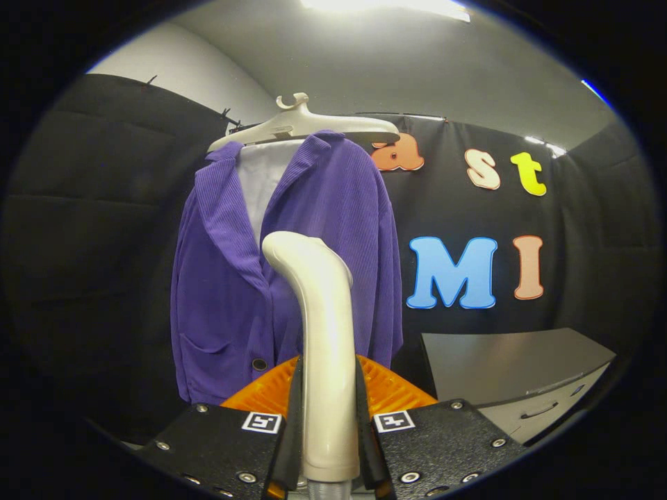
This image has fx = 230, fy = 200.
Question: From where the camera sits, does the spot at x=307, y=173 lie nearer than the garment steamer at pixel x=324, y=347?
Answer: no

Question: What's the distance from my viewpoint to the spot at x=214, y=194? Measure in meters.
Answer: 0.292m

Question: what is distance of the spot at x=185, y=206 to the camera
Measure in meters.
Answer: 0.360m

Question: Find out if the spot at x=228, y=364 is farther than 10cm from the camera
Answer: yes

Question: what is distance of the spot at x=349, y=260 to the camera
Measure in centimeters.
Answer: 27.1cm

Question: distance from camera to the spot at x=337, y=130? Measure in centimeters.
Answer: 33.0cm

